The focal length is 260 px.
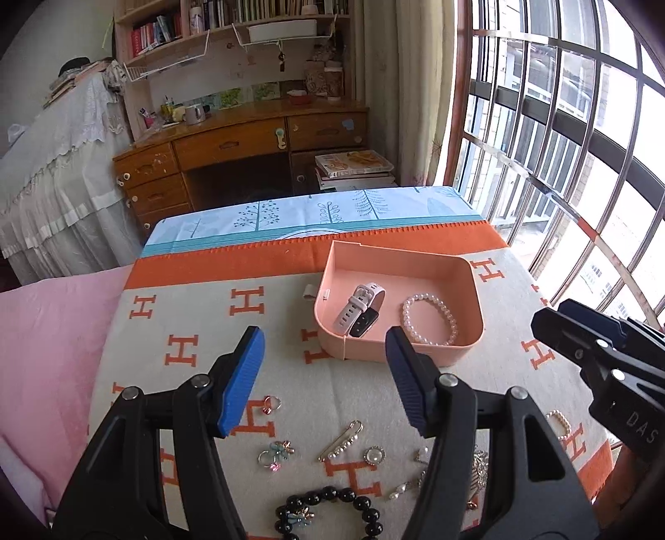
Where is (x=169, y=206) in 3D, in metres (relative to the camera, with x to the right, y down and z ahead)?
(-0.760, -0.270, 1.056)

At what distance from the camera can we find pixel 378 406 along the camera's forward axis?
21.4 centimetres

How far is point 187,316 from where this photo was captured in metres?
0.293

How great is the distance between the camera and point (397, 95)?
28.91 inches

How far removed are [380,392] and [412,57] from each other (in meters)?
0.767

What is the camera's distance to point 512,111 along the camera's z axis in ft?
1.651

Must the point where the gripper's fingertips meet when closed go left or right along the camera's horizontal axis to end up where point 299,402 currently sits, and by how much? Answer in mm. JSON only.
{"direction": "left", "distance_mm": 25}

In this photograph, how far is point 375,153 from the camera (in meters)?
0.936

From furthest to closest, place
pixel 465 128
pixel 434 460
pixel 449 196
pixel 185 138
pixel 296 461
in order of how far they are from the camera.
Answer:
1. pixel 185 138
2. pixel 465 128
3. pixel 449 196
4. pixel 296 461
5. pixel 434 460

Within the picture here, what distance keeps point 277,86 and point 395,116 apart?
864 mm

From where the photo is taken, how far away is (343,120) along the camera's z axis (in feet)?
3.122

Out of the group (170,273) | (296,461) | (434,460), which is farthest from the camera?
(170,273)

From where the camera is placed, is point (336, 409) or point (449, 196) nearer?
point (336, 409)

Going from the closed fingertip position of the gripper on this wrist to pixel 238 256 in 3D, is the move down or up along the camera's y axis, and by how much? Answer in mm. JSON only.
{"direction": "up", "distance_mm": 44}

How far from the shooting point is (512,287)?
0.305 metres

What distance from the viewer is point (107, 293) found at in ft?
1.576

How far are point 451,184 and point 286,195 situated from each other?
78.2cm

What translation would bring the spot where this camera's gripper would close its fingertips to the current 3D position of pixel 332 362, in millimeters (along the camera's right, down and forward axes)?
(8, 69, 121)

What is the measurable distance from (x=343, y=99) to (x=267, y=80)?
1.699ft

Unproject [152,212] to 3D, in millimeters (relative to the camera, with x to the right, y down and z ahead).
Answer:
(-865, -248, 1047)

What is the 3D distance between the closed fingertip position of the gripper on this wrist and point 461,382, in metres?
0.076

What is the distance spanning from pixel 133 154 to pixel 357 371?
48.30 inches

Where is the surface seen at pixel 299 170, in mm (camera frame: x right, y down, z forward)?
(-115, -404, 1070)

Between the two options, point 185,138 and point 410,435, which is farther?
point 185,138

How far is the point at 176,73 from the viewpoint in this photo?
39.61 inches

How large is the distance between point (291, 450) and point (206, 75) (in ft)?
5.544

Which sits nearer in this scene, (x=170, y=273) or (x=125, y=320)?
(x=125, y=320)
